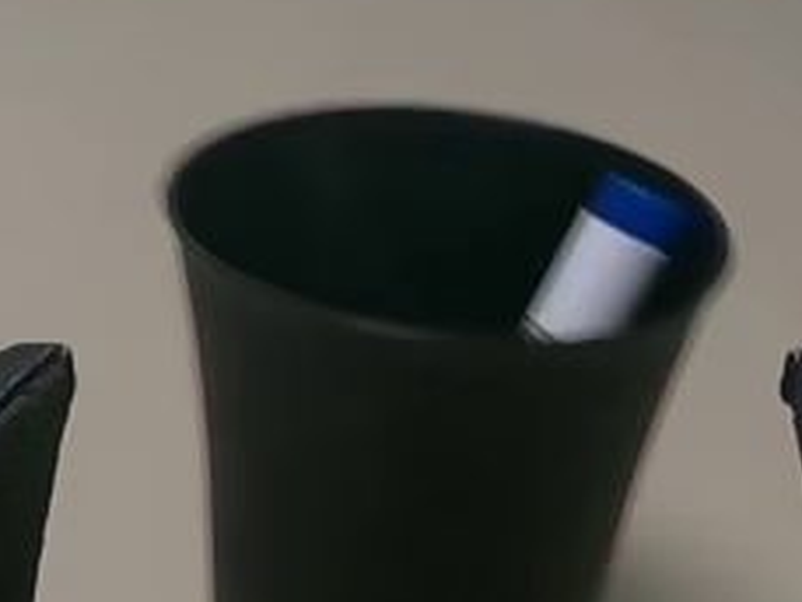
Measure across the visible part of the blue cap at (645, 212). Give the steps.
True size ≈ 1.5 cm
Edge pixels: (598, 189), (682, 231)
Apparent size = √((682 - 598)² + (231 - 189)²) = 94 px
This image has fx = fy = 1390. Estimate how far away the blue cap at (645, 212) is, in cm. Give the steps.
Distance from the camera = focal length × true size / apparent size = 1390 × 1.5 / 94 = 22.2 cm
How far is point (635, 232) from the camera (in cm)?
21.4
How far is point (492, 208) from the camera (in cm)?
24.2
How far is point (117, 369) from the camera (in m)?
0.38
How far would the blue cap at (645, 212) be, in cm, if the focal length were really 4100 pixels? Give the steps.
Distance from the camera = focal length × true size / apparent size = 4100 × 1.5 / 94 = 65.4 cm
